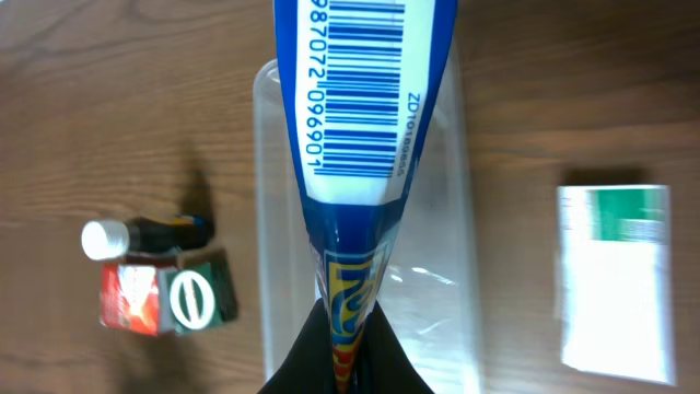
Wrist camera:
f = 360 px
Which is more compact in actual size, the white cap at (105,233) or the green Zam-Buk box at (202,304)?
The white cap
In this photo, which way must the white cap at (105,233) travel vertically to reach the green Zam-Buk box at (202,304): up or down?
Down
